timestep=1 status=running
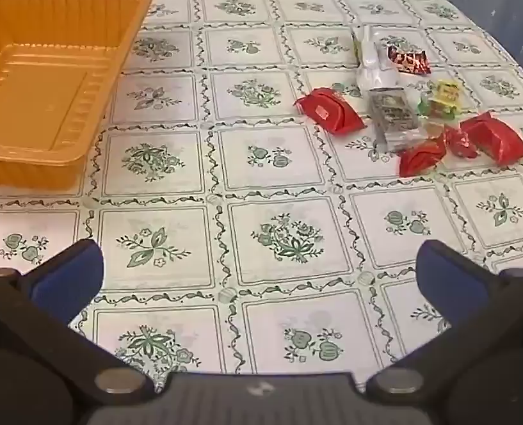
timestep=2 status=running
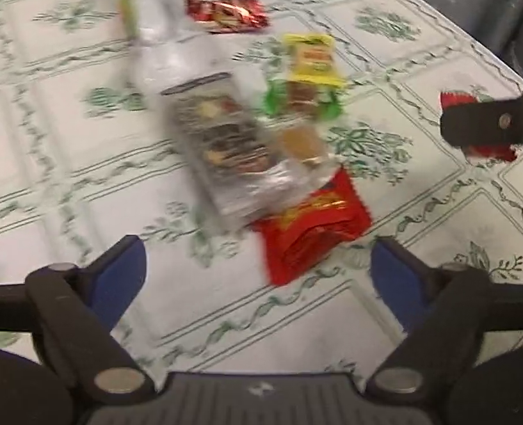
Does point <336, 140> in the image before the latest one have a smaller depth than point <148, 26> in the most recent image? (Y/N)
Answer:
N
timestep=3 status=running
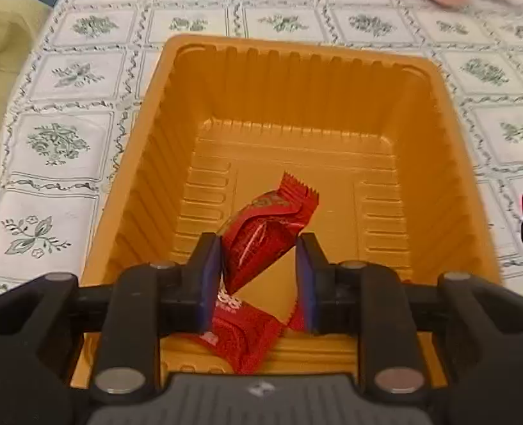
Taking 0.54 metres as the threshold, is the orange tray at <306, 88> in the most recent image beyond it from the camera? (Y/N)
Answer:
N
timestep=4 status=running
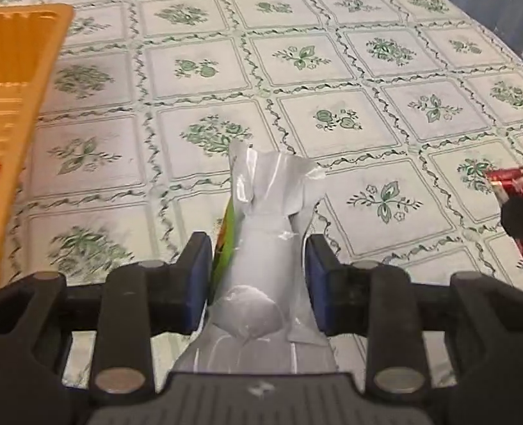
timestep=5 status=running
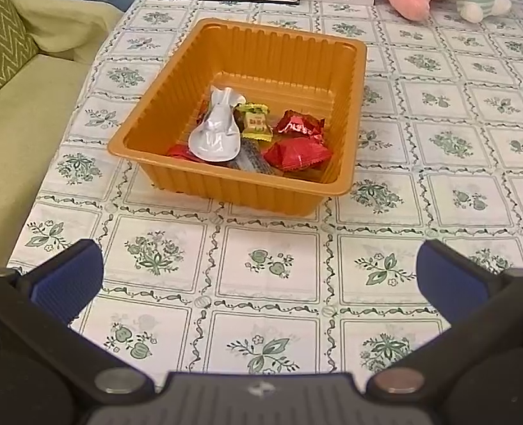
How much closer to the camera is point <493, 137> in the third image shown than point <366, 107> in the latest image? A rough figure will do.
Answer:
0.17 metres
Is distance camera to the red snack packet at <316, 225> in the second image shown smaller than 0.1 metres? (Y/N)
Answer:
N
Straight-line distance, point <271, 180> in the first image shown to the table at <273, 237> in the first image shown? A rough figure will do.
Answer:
0.06 metres
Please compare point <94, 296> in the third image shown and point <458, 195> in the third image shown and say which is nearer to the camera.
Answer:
point <94, 296> in the third image shown
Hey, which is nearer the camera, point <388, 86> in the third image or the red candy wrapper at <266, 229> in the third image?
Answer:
the red candy wrapper at <266, 229> in the third image
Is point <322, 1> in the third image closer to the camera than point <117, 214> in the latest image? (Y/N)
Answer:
N
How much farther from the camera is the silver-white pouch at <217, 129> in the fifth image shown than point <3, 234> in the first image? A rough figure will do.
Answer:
0.12 metres
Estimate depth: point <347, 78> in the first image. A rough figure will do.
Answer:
0.50 metres
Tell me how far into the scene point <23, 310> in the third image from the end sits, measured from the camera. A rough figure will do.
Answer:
0.09 metres
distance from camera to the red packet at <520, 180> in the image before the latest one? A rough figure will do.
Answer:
0.20 metres
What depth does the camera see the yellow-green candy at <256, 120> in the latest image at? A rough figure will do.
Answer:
0.50 metres
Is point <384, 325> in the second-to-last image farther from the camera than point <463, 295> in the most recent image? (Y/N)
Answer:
N
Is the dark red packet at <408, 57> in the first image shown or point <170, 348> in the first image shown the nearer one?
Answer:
point <170, 348> in the first image shown
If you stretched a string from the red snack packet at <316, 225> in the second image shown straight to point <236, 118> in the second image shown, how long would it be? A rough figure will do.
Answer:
0.06 metres
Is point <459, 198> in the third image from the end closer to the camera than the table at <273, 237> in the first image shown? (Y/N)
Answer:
Y
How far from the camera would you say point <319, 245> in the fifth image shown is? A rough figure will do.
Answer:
0.42 metres
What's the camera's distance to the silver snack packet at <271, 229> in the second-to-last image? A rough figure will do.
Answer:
0.15 metres
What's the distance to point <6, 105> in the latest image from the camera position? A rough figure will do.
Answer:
1.07 metres
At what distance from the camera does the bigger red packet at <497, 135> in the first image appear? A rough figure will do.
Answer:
0.42 metres
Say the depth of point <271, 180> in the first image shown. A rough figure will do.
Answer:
0.40 metres
